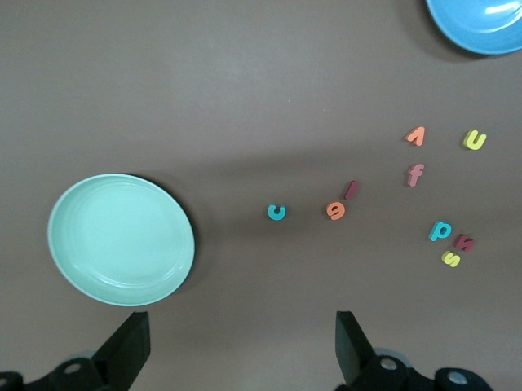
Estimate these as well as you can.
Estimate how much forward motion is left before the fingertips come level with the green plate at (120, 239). 11.3 inches
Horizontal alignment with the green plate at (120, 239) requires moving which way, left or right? left
